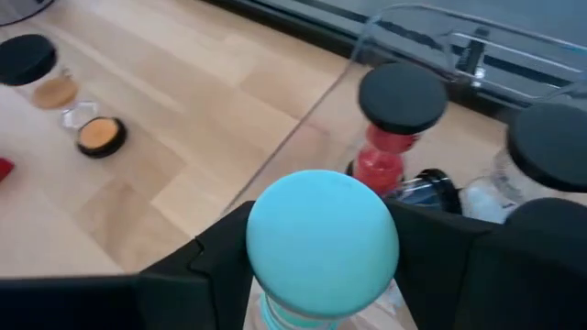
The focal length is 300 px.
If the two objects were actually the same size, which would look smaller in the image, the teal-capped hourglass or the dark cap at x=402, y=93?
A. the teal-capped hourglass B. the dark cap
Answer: B. the dark cap
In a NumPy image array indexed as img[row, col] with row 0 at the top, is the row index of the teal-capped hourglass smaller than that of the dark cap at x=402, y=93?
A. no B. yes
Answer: A. no
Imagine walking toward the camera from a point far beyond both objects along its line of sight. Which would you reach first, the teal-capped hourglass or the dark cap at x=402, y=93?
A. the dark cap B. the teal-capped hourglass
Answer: A. the dark cap
